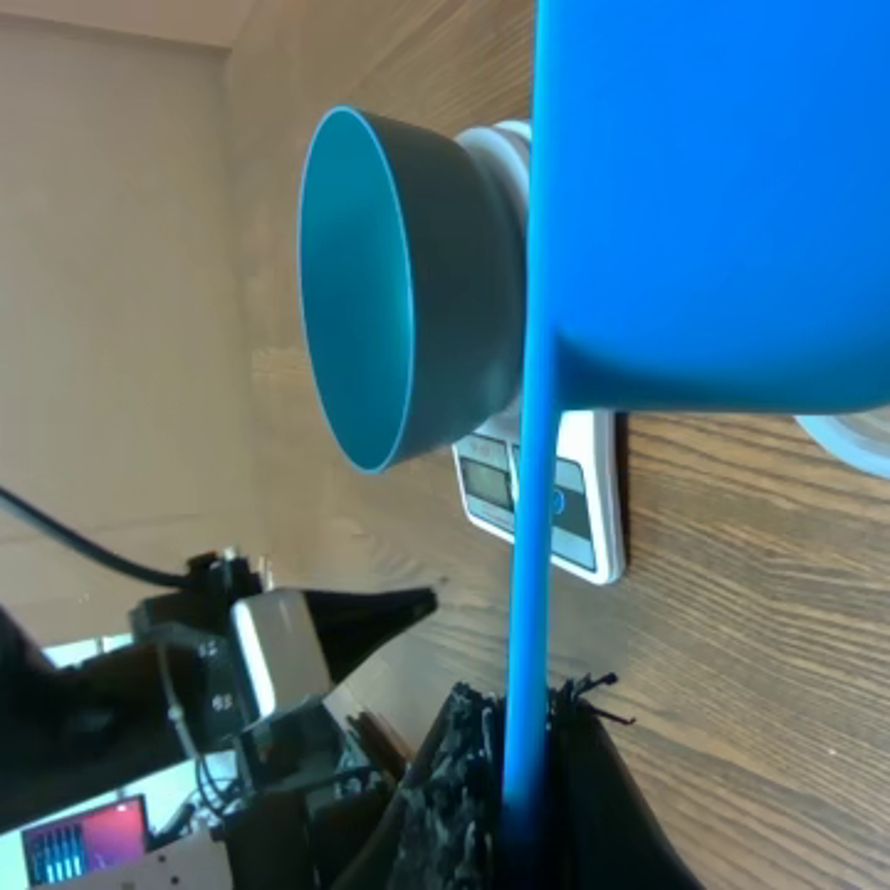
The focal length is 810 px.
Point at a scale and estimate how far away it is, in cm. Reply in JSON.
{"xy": [584, 540], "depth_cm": 38.2}
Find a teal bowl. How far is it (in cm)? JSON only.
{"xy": [409, 231], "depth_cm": 30.1}
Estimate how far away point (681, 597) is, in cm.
35.2
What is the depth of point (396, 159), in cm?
31.1
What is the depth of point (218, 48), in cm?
96.2
